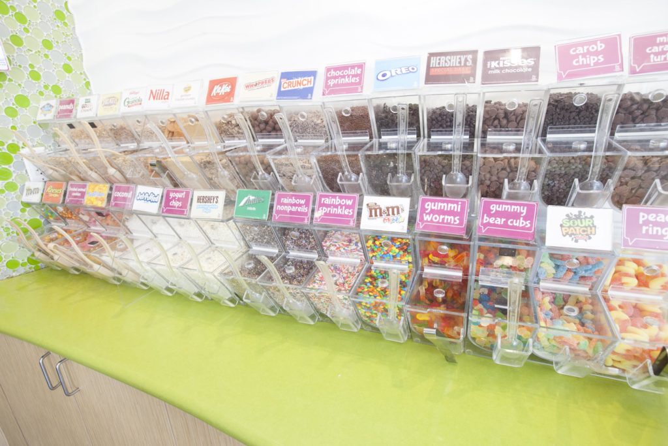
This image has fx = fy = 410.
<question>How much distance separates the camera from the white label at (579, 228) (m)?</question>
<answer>Approx. 0.694 meters</answer>
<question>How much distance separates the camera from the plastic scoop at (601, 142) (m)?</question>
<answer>Approx. 0.713 meters</answer>
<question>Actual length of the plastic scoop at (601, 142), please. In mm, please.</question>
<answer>Approx. 208 millimeters</answer>
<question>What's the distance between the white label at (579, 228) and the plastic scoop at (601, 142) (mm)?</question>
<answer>Approx. 159 millimeters</answer>
